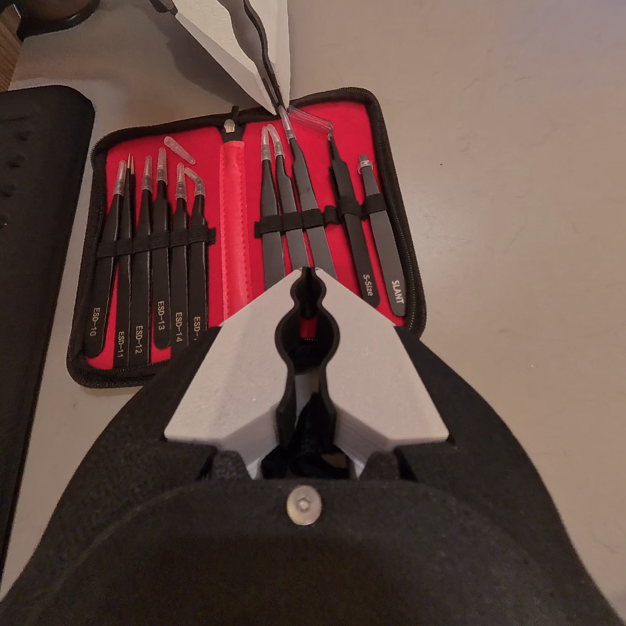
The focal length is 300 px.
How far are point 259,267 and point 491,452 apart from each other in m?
0.129

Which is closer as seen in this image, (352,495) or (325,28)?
(352,495)

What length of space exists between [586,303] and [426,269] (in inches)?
2.89

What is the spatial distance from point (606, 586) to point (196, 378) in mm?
170

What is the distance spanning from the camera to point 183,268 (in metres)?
0.161

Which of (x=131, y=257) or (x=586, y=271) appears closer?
(x=586, y=271)

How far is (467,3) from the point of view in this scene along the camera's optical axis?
7.75 inches

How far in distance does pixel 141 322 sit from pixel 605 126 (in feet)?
0.908

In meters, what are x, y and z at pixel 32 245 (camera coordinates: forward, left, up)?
(0.169, 0.164, 0.039)

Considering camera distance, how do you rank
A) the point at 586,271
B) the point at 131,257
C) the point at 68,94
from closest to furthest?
the point at 586,271 → the point at 131,257 → the point at 68,94

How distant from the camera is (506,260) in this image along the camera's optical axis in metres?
0.153

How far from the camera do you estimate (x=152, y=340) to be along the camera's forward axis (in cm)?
15.6

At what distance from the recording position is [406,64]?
0.190 metres

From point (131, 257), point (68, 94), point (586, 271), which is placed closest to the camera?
point (586, 271)

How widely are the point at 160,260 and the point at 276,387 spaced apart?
127 millimetres

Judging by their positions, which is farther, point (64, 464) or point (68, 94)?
point (68, 94)

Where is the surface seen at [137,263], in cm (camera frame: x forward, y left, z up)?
(16.6, 10.0, 2.8)

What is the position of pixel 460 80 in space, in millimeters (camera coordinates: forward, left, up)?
(182, -92, 146)

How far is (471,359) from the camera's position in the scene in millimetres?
144

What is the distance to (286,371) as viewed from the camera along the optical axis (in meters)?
0.080

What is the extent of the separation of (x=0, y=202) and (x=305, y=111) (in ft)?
0.635

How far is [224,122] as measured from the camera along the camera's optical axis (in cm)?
18.1

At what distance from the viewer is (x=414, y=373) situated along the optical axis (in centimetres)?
8.0
